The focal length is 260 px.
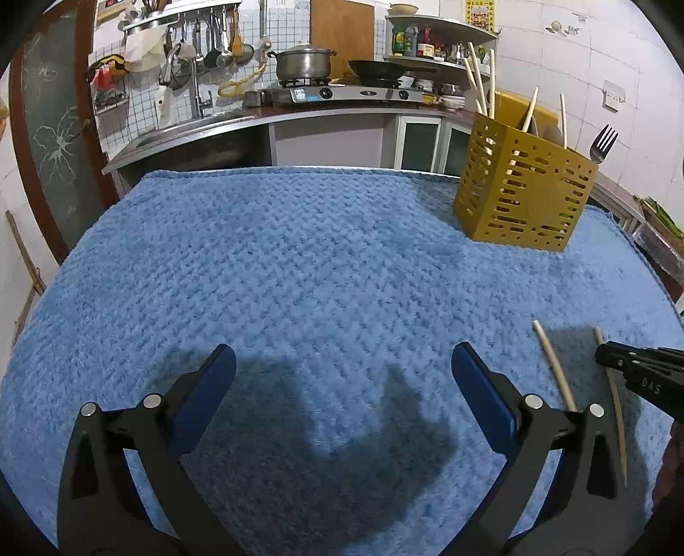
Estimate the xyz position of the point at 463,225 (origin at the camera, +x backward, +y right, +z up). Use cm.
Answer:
(-27.7, 14.0, 5.4)

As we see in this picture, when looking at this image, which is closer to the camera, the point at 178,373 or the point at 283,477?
the point at 283,477

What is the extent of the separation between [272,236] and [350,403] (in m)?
0.171

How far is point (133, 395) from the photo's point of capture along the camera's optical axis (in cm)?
12.0

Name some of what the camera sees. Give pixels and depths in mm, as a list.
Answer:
- fluffy blue knitted cloth (299,265): 218 mm

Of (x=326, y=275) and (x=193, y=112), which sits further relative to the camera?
(x=193, y=112)

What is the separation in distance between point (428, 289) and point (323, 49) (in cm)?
116.0

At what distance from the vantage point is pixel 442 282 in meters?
0.207

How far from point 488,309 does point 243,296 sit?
0.192 m

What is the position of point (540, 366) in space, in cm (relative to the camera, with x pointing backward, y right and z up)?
(-14.6, 14.8, -6.9)

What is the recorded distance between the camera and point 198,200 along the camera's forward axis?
0.303 meters

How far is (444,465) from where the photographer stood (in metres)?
0.106

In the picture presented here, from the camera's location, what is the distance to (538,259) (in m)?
0.240

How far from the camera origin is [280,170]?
366 mm

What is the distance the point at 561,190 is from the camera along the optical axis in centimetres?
20.1

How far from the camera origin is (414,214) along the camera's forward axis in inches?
11.35

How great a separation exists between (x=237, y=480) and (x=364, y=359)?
106 mm

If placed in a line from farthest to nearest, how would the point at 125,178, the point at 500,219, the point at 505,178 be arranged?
the point at 125,178
the point at 500,219
the point at 505,178
